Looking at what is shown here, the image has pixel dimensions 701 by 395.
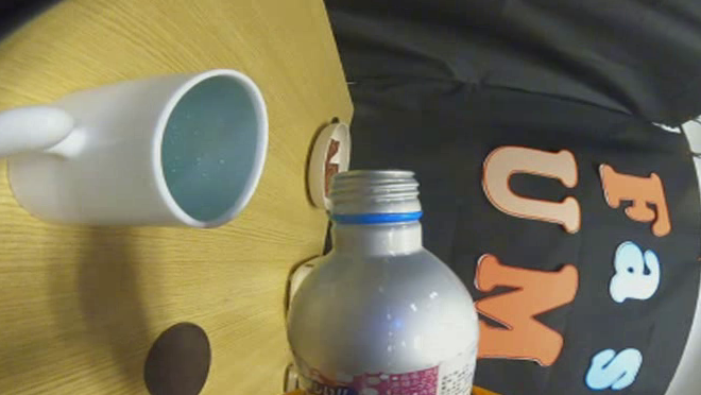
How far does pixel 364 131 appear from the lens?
1035 millimetres

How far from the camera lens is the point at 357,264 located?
99 mm

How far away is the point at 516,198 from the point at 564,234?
181 mm

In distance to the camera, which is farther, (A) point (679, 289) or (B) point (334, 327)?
(A) point (679, 289)

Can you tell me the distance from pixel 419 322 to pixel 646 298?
1073 millimetres

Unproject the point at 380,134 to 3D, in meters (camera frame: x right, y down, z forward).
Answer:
(0.082, -0.246, 1.020)

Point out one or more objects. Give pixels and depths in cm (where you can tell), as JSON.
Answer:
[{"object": "light round disc", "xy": [328, 165]}, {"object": "wooden table", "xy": [41, 329]}, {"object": "silver bottle", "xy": [381, 329], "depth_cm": 8.3}, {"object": "white cup", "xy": [137, 151]}, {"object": "dark round coaster", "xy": [177, 364]}]

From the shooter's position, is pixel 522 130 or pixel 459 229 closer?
pixel 459 229

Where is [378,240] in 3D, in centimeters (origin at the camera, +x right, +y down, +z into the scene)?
(0.8, 1.6, 10.0)

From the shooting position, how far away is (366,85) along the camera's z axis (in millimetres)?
1059

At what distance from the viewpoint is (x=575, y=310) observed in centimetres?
70.9

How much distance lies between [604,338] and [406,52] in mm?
1228

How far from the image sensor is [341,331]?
86mm

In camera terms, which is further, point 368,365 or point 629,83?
point 629,83

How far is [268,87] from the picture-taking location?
0.431 metres

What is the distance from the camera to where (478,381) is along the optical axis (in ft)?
2.190

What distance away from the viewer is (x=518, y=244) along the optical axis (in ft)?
2.653

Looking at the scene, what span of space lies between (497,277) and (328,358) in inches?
31.73
